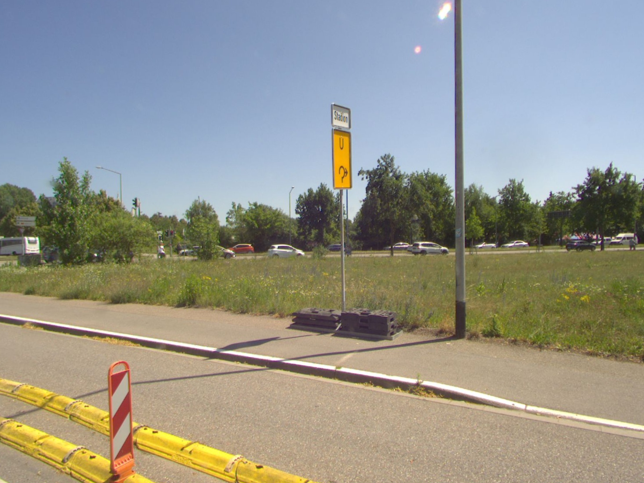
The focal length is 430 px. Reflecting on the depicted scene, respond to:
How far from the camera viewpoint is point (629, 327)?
655 centimetres

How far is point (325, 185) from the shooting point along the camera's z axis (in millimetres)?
70032

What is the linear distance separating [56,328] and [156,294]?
9.04 ft

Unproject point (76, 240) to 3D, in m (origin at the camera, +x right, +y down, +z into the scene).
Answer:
(-14.14, -0.02, 24.45)

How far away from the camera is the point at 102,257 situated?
996 inches

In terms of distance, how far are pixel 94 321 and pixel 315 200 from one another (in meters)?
60.4

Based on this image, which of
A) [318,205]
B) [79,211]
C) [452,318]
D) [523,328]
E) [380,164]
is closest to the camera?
[523,328]

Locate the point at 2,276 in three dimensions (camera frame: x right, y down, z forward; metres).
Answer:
(-11.81, 1.26, 15.68)

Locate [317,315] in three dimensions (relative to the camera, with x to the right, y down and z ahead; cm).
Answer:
(-9, 118, 710)

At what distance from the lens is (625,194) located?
51.9 metres

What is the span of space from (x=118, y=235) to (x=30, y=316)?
17.6m

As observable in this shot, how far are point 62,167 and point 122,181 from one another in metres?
28.3

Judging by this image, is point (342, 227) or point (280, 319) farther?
point (342, 227)

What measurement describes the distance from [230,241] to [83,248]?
4817 cm

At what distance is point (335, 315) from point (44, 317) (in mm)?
6313

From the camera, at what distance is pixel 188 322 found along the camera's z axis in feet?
26.0

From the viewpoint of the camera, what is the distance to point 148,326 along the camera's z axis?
7754 mm

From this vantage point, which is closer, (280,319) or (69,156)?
(280,319)

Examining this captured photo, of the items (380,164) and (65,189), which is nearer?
(65,189)

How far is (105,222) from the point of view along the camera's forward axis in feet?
83.2

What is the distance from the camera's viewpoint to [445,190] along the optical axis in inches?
2911

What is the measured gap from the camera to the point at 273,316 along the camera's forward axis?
8.38m

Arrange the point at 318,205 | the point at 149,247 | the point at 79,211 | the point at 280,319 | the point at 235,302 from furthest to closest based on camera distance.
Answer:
the point at 318,205, the point at 149,247, the point at 79,211, the point at 235,302, the point at 280,319
